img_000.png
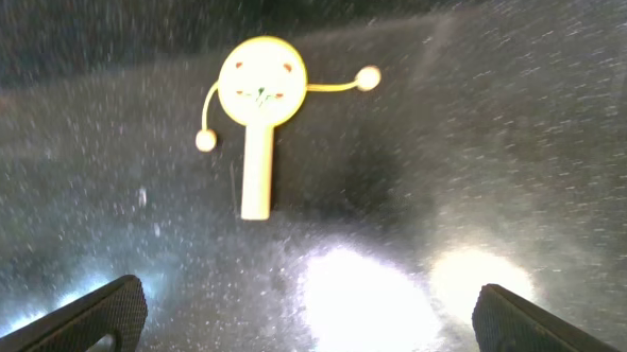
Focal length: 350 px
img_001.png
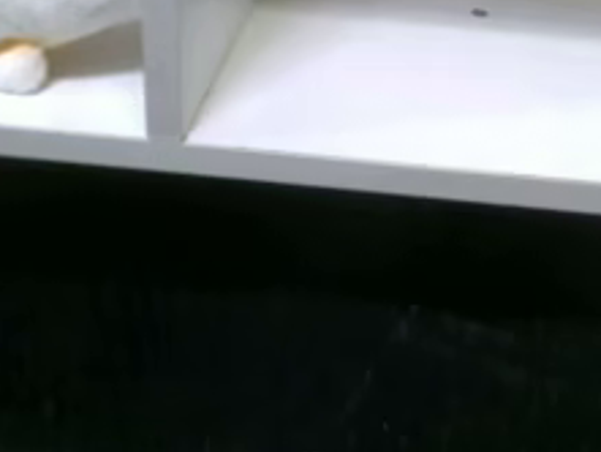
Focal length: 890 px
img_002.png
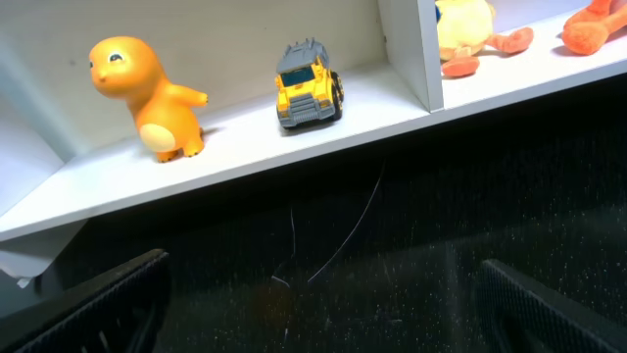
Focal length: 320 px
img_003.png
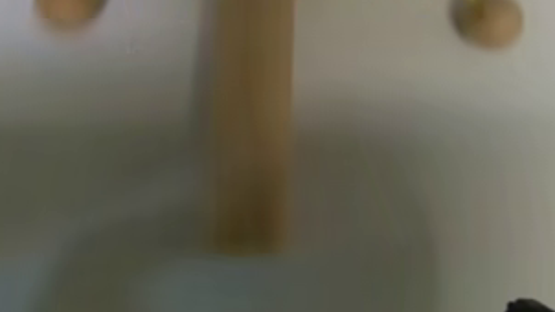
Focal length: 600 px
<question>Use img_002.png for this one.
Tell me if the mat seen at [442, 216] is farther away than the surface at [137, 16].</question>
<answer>No</answer>
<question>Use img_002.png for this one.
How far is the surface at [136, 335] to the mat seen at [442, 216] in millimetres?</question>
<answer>About 274 mm</answer>
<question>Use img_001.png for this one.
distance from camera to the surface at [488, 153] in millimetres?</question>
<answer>About 316 mm</answer>
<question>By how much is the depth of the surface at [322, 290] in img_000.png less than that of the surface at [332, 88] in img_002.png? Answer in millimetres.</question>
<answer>106 mm</answer>
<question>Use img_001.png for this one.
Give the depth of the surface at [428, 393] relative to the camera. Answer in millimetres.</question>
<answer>About 342 mm</answer>
